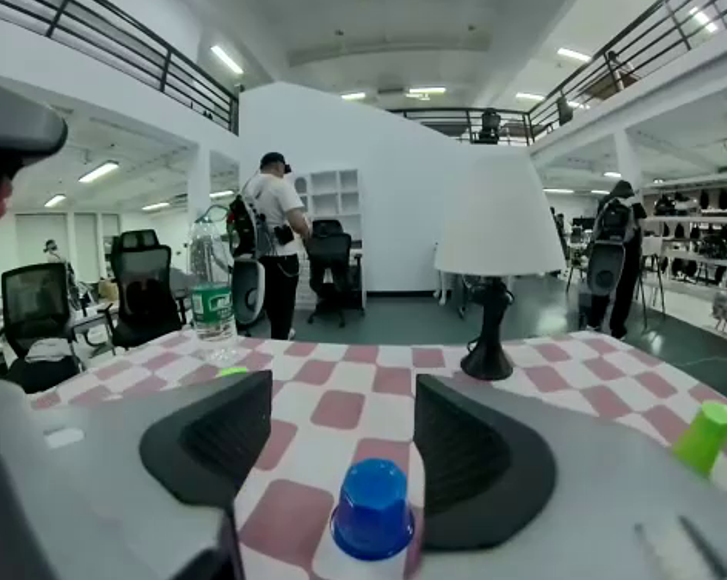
Prompt: What's the camera depth reading for the point at (147, 242)?
Response: 1.32 meters

Prompt: So how far away from us is the point at (164, 103) in this picture?
Response: 1.42 meters

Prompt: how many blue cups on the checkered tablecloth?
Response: Just one

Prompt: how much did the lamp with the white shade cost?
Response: I can't tell the lamp's price from a photo.

Prompt: Along the viewing direction, how far away is the white-shaded lamp at (492, 237)?
Response: 0.28 meters

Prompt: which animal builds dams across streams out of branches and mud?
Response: Beavers build dams from branches and mud.

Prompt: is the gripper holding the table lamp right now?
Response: No, it isn't

